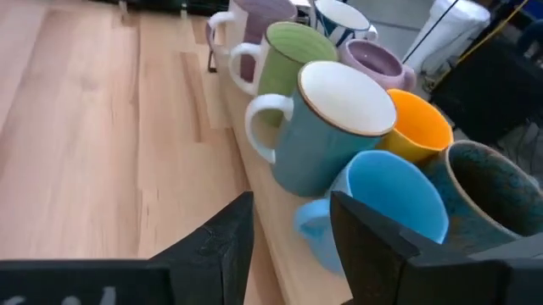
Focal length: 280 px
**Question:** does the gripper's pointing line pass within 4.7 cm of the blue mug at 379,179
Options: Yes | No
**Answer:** No

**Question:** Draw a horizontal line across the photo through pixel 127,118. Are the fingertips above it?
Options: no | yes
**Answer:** no

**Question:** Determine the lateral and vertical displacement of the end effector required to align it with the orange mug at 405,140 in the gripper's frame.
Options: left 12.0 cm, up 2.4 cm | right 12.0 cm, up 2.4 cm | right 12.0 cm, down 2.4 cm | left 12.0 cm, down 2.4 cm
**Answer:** right 12.0 cm, down 2.4 cm

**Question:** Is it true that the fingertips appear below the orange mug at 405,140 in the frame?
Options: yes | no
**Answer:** yes

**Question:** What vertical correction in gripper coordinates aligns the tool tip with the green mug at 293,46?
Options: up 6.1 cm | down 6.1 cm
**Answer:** up 6.1 cm

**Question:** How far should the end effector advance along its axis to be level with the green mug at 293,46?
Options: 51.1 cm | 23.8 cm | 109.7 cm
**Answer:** 23.8 cm

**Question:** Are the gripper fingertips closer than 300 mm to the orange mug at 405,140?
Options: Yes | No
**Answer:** Yes

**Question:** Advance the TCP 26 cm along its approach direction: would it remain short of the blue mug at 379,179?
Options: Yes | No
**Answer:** No

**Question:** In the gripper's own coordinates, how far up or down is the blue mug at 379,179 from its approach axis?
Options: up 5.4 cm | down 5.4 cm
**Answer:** down 5.4 cm

